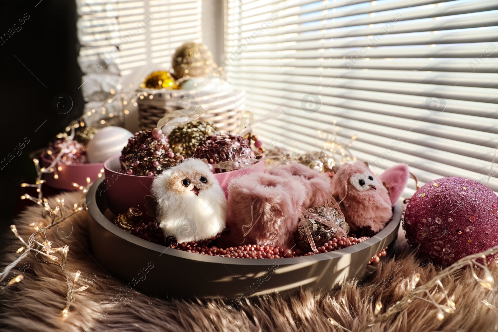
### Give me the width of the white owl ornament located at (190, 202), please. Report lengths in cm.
7.8 centimetres

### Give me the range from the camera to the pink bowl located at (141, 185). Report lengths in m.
0.481 metres

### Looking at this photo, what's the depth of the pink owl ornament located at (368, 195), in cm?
47.6 centimetres

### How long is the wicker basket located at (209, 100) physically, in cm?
21.8 centimetres

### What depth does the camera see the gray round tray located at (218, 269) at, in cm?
38.4 centimetres

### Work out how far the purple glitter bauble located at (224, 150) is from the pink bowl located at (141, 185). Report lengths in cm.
11.6 centimetres

